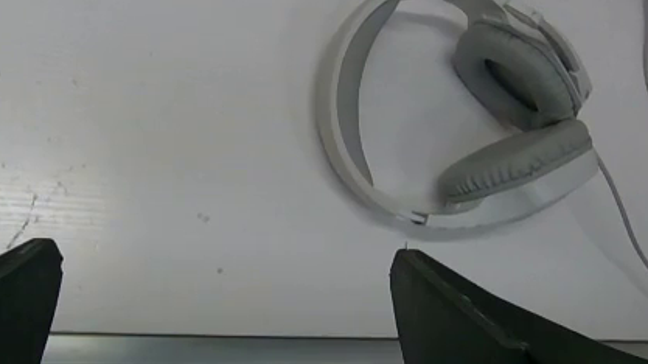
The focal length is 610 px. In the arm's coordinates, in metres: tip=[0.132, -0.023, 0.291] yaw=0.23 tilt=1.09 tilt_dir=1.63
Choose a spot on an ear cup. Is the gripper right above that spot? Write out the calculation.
Ear cup: pixel (521, 157)
Spot straight below the gripper: (110, 281)
Error right in the image ≈ 0.272 m
Error up in the image ≈ 0.089 m
Image right, in the arm's axes = (cos(yaw), sin(yaw)) = (cos(0.23), sin(0.23)) = (0.974, 0.228)
Image up, in the arm's axes = (-sin(yaw), cos(yaw)) = (-0.228, 0.974)
Move = error right * image right + error up * image up = 0.272 * (0.974, 0.228) + 0.089 * (-0.228, 0.974) = (0.245, 0.149) m
Goal = tip + move = (0.132, -0.023) + (0.245, 0.149) = (0.377, 0.126) m
Distance to move = sqrt(0.245^2 + 0.149^2) = 0.287 m
Lined up (within 0.02 m)? 0.287 >= 0.02, so no
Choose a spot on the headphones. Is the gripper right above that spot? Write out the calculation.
Headphones: pixel (518, 64)
Spot straight below the gripper: (110, 281)
Error right in the image ≈ 0.284 m
Error up in the image ≈ 0.165 m
Image right, in the arm's axes = (cos(yaw), sin(yaw)) = (cos(0.23), sin(0.23)) = (0.974, 0.228)
Image up, in the arm's axes = (-sin(yaw), cos(yaw)) = (-0.228, 0.974)
Move = error right * image right + error up * image up = 0.284 * (0.974, 0.228) + 0.165 * (-0.228, 0.974) = (0.239, 0.225) m
Goal = tip + move = (0.132, -0.023) + (0.239, 0.225) = (0.371, 0.202) m
Distance to move = sqrt(0.239^2 + 0.225^2) = 0.328 m
Lined up (within 0.02 m)? 0.328 >= 0.02, so no
